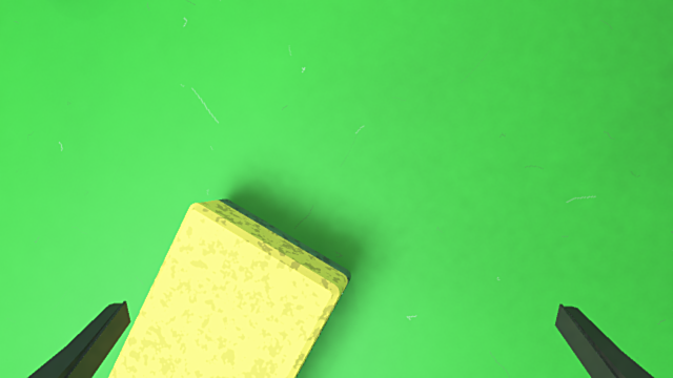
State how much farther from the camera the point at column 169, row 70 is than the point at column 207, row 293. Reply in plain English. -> The point at column 169, row 70 is farther from the camera than the point at column 207, row 293 by 2.6 centimeters.
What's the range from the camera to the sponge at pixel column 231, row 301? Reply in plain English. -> Relative to the camera, the sponge at pixel column 231, row 301 sits at a depth of 14.2 centimeters.
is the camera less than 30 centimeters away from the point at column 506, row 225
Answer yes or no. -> yes
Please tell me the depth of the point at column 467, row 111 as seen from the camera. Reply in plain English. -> Looking through the camera, the point at column 467, row 111 is about 14.7 centimeters away.
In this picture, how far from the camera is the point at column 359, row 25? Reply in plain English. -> The distance between the lens and the point at column 359, row 25 is 15.3 centimeters.
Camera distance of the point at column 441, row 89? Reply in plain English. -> In this image, the depth of the point at column 441, row 89 is roughly 14.8 centimeters.
